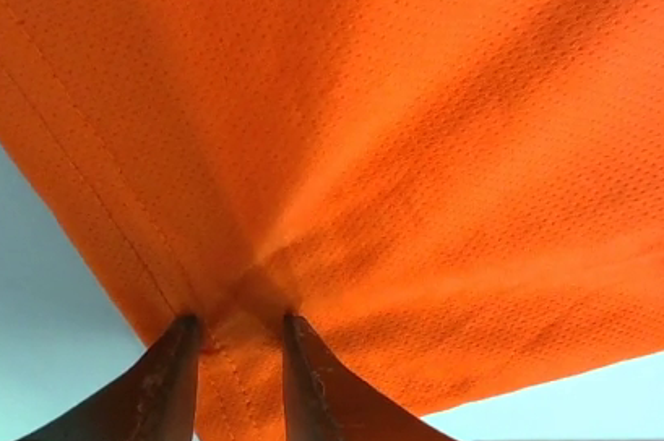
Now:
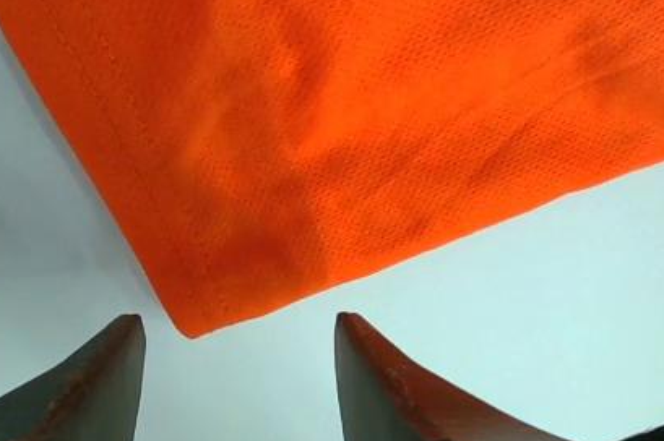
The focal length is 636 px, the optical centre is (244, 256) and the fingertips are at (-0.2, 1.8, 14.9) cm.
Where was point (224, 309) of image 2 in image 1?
out of view
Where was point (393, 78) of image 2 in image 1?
[453, 267]
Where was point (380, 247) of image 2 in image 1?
[423, 399]
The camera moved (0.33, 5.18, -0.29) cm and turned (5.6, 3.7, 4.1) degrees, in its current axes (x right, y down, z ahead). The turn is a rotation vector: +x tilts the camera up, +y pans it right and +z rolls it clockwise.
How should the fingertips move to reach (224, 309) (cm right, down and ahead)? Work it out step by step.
In image 1: out of view, so can't triangulate
Depth ≈ 17.1 cm
Right of the camera = (x - centre x) * depth / focal length = (224 - 244) * 17.1 / 636 = -0.5 cm
Down from the camera = (y - centre y) * depth / focal length = (309 - 256) * 17.1 / 636 = 1.4 cm
Offset = (right, down, depth) - fingertips = (-0.5, 1.4, 17.1) - (-0.2, 1.8, 14.9) = (-0.3, -0.4, 2.2) cm
Would the fingertips close on that exact spot? no
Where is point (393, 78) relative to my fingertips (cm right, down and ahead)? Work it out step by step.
In image 1: (453, 267)
Lens distortion: small
With the camera's turn undone = (453, 267) rotated by (-5.6, -3.7, -4.1) degrees = (412, 315)
Disparity in y = 315 - 78 = 237 px
Pixels from centre = 315 - 256 = 59 px
Depth = (focal length * move down - pixels from centre * move ahead) / disparity = (636 * 5.18 - 59 * (-0.29)) / 237 = (3294.48 - (-17.11)) / 237 = 3311.59 / 237 = 14.0 cm
Right of the camera = (x - centre x) * depth / focal length = (393 - 244) * 14.0 / 636 = 3.3 cm
Down from the camera = (y - centre y) * depth / focal length = (78 - 256) * 14.0 / 636 = -3.9 cm
Offset = (right, down, depth) - fingertips = (3.3, -3.9, 14.0) - (-0.2, 1.8, 14.9) = (3.5, -5.7, -0.9) cm
Would the fingertips close on that exact spot? no
